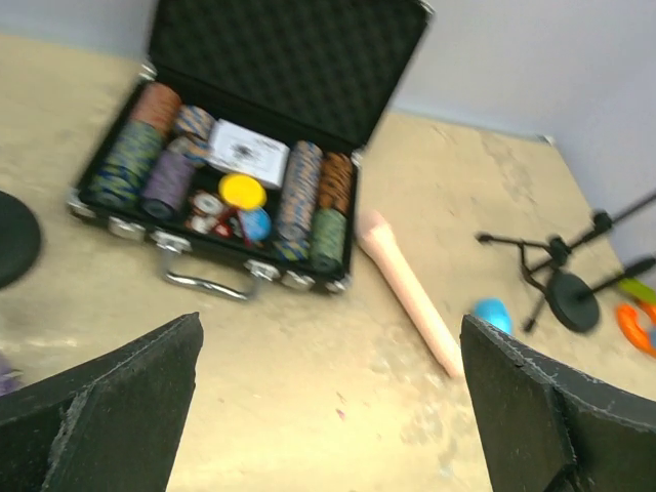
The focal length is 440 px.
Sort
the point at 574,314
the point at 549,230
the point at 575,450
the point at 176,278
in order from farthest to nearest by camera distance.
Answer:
1. the point at 549,230
2. the point at 574,314
3. the point at 176,278
4. the point at 575,450

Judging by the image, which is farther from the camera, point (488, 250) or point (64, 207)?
point (488, 250)

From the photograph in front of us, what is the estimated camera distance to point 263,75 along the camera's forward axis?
1.860ft

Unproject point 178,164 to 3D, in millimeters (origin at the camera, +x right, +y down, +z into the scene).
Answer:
(-160, -88, 486)

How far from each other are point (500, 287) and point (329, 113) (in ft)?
1.191

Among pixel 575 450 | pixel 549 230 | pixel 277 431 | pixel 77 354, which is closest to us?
pixel 575 450

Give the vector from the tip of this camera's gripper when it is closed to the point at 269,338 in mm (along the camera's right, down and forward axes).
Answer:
(-63, 74, 326)

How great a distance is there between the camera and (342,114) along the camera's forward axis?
1.957ft

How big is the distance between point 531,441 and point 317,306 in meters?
0.434

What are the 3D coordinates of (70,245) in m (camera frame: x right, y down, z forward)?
(-0.251, 0.000, 0.444)

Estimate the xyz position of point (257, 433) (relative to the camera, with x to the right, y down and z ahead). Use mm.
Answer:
(-66, 179, 422)

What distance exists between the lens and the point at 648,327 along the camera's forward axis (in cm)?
73.3

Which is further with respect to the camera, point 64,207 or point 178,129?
point 178,129

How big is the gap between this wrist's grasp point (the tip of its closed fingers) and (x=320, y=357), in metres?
0.351

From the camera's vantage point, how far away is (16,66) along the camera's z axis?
20.65 inches

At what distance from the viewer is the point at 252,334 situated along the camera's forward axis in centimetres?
47.0

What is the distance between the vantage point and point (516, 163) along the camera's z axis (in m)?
0.860

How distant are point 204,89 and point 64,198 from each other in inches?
8.36

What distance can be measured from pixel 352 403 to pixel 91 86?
1.596 feet

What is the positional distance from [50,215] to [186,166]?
139 mm

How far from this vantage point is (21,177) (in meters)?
0.460

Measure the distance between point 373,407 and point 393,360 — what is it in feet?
0.209

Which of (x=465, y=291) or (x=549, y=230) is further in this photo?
(x=549, y=230)

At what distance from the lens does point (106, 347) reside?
410 millimetres

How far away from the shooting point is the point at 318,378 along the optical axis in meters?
0.473

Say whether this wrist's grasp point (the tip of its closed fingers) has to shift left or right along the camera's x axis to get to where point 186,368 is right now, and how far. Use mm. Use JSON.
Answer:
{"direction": "left", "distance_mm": 43}

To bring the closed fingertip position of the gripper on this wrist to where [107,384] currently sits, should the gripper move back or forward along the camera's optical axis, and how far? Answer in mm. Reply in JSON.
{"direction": "back", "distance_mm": 57}
